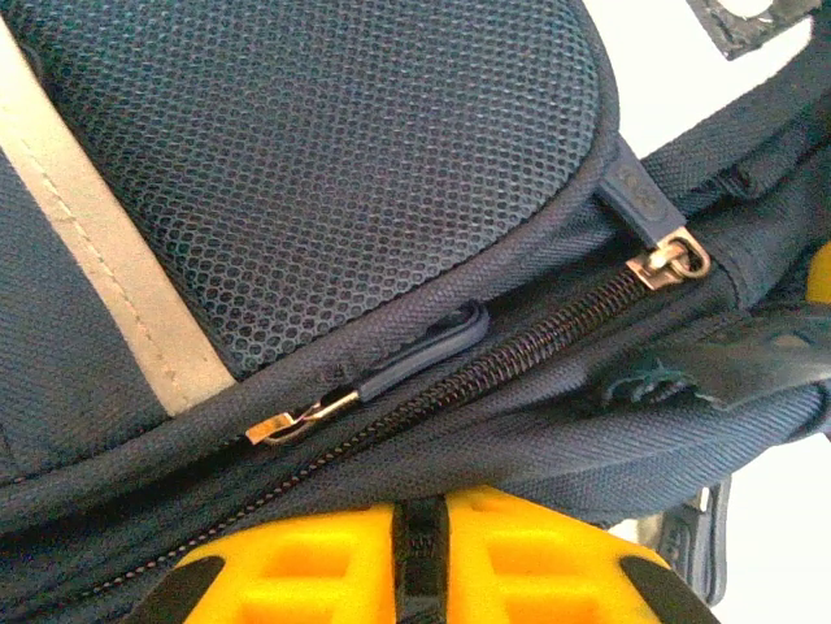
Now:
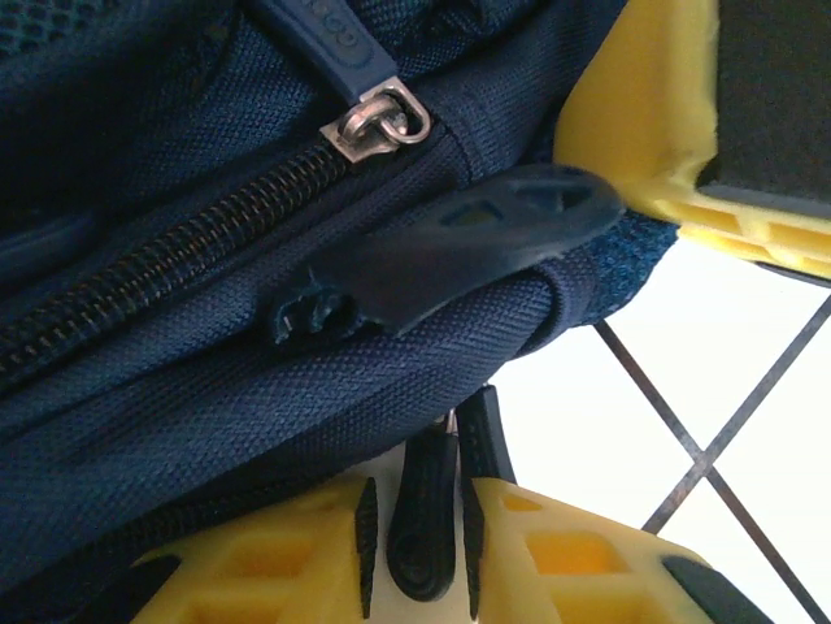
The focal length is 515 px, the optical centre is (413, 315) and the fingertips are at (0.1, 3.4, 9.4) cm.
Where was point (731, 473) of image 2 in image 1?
out of view
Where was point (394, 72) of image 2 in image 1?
[682, 224]
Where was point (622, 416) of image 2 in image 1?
out of view
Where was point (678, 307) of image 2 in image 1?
out of view
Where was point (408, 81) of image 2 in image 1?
[689, 229]
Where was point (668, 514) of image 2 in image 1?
out of view
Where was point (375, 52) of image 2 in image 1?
[670, 211]
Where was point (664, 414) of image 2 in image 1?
out of view
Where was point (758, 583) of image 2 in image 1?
out of view
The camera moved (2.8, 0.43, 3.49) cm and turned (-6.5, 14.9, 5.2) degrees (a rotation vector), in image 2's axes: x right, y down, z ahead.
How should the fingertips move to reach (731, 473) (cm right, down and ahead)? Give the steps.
Match in image 1: out of view, so can't triangulate
Depth by eye ≈ 12.3 cm
Right of the camera = (x - centre x) * depth / focal length = (731 - 413) * 12.3 / 515 = 7.6 cm
Down from the camera = (y - centre y) * depth / focal length = (473 - 315) * 12.3 / 515 = 3.8 cm
Offset = (right, down, depth) - fingertips = (7.6, 3.8, 12.3) - (0.1, 3.4, 9.4) = (7.5, 0.4, 2.9) cm
Between the fingers? no
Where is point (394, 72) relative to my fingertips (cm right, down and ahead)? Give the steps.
Match in image 1: (682, 224)
Lens distortion: small
Corrected for the turn = (682, 224) rotated by (6.5, -14.9, -5.2) degrees = (523, 156)
Parallax in x = 523 - 394 = 129 px
Pixels from centre = 523 - 413 = 110 px
Depth = (focal length * move right - pixels from centre * move ahead) / parallax = (515 * 2.8 - 110 * 3.49) / 129 = (1442 - 383.9) / 129 = 1058.1 / 129 = 8.2 cm
Right of the camera = (x - centre x) * depth / focal length = (394 - 413) * 8.2 / 515 = -0.3 cm
Down from the camera = (y - centre y) * depth / focal length = (72 - 315) * 8.2 / 515 = -3.9 cm
Offset = (right, down, depth) - fingertips = (-0.3, -3.9, 8.2) - (0.1, 3.4, 9.4) = (-0.4, -7.3, -1.2) cm
Between the fingers? no
